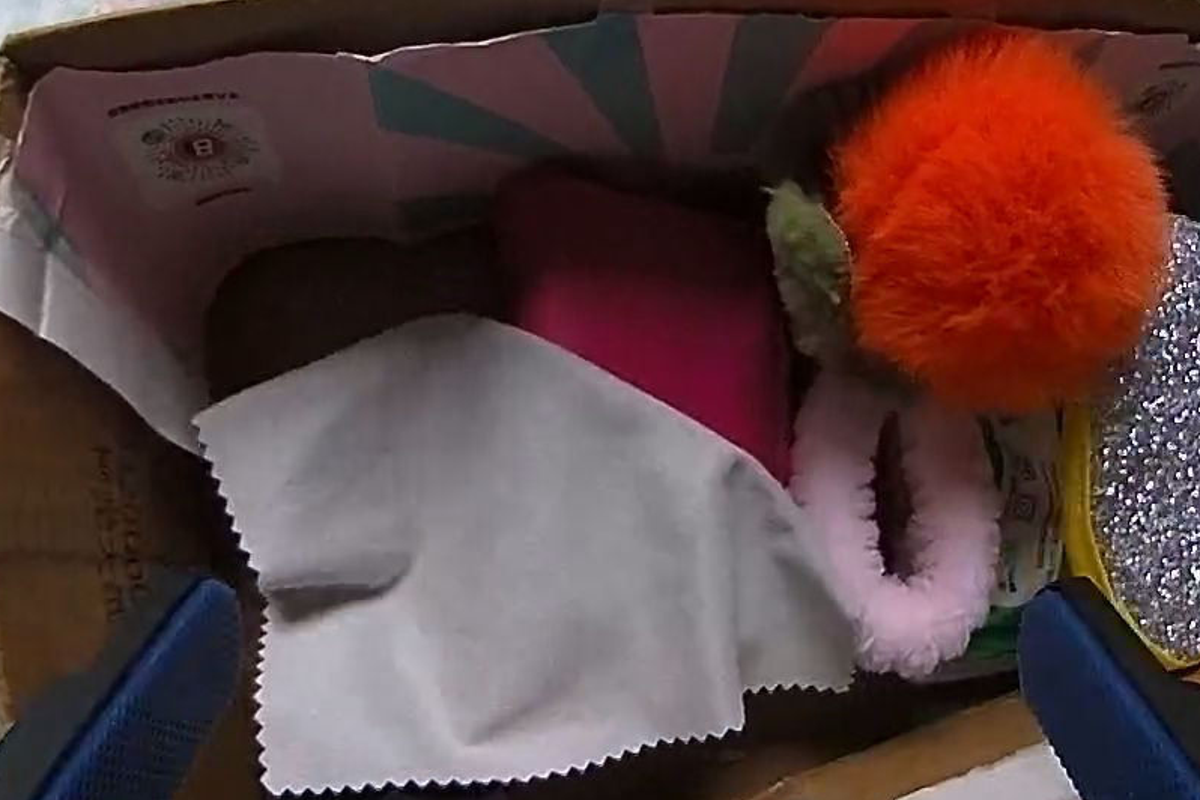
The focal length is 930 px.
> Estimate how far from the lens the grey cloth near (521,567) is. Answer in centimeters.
17.0 centimeters
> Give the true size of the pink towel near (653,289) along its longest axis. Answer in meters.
0.071 meters
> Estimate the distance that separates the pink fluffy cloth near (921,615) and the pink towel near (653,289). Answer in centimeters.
8.8 centimeters
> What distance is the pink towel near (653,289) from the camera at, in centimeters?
19.2 centimeters
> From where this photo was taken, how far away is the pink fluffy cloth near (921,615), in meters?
0.177 meters
